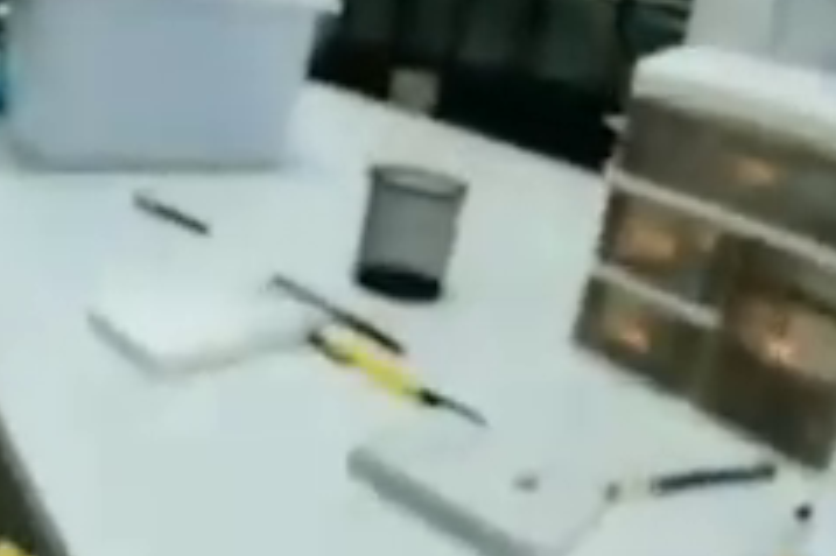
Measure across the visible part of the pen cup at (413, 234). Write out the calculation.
Physical size ≈ 7.4 cm
Endpoints: (364, 224), (453, 243)
Size in the image = √((453 - 364)² + (243 - 224)²) = 91 px
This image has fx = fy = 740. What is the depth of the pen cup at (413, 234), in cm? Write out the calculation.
Distance from the camera = focal length × physical size / size in the image = 740 × 7.4 / 91 = 60.2 cm
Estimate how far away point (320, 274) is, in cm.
63.4
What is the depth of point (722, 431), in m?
0.469
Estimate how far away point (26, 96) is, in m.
0.774
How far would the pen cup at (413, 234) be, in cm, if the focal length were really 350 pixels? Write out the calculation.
Distance from the camera = focal length × physical size / size in the image = 350 × 7.4 / 91 = 28.5 cm
